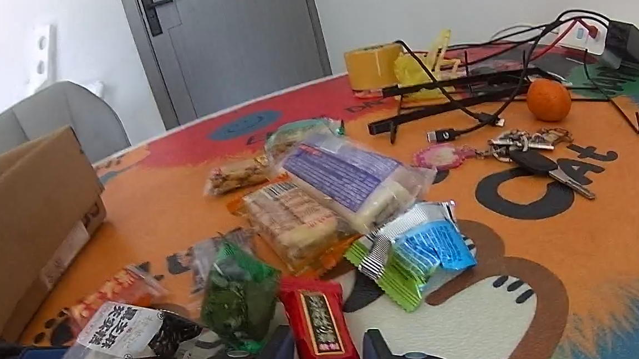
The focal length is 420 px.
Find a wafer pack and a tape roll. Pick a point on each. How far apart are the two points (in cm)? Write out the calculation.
Wafer pack: pixel (294, 218), depth ≈ 23.3 cm
Tape roll: pixel (371, 68), depth ≈ 48.1 cm
Difference across the image ≈ 21.0 cm
Depth difference = 48.1 - 23.3 = 24.8 cm
Distance = sqrt(difference across the image^2 + depth difference^2) = sqrt(21.0^2 + 24.8^2) = 32.5 cm
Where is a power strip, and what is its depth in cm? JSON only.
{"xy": [582, 39], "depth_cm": 42.7}
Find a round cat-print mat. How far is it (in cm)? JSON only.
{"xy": [620, 260], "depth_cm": 17.5}
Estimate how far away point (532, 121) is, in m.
0.33
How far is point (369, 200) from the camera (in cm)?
23.0
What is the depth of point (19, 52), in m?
1.41
